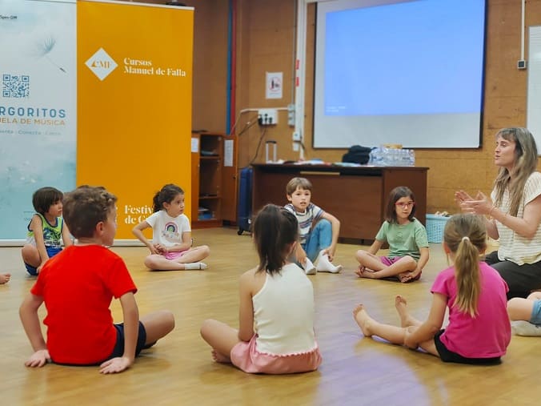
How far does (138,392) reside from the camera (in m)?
2.52

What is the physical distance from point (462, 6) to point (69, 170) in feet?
15.4

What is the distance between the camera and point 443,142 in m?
8.58

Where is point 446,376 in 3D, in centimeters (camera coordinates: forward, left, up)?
(283, -67, -66)

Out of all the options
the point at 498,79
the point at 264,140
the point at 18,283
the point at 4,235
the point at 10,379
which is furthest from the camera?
the point at 264,140

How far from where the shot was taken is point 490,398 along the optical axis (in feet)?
8.44

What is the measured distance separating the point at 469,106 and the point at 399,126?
2.90 feet

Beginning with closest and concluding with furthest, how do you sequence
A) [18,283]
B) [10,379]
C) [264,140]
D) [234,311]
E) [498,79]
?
[10,379], [234,311], [18,283], [498,79], [264,140]

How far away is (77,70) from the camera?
268 inches

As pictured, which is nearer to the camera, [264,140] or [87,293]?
[87,293]

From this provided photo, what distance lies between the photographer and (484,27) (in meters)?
8.19

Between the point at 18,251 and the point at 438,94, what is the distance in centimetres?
495

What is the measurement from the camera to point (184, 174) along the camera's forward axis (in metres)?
7.11

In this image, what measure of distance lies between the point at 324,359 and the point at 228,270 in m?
2.70

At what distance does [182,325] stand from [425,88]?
584 centimetres

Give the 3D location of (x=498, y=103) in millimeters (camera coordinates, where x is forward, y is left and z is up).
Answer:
(8160, -2504, 1087)

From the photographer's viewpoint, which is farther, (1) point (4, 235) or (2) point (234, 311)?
(1) point (4, 235)

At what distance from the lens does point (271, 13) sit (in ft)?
32.7

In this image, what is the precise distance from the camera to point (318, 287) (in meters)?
4.95

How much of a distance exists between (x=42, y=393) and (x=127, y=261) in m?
3.60

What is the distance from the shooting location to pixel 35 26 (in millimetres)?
6730

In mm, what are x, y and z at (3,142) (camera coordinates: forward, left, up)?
(6694, 2421, 552)
